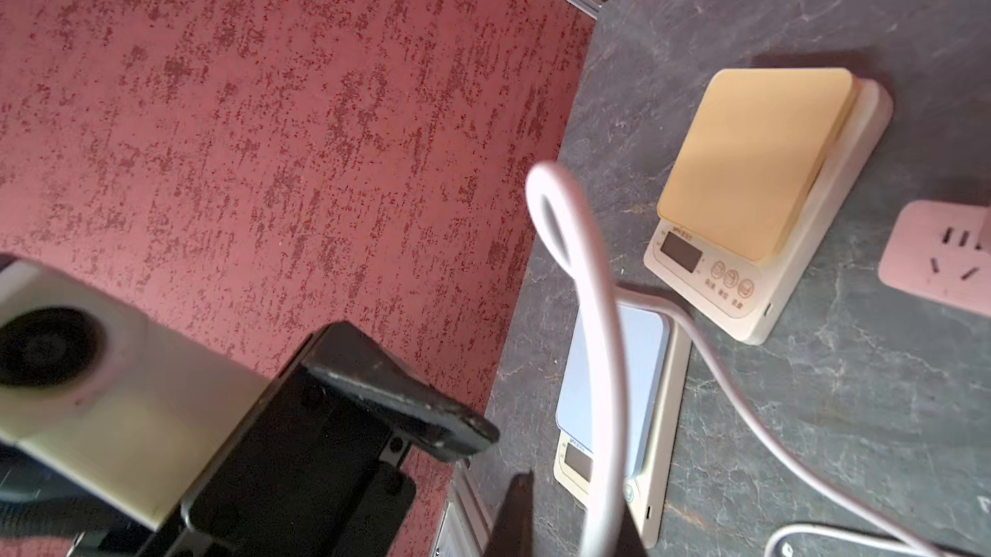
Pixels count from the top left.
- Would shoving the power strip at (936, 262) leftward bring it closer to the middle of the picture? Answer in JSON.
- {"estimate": "yes"}
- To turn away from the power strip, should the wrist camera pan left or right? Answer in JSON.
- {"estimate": "left"}
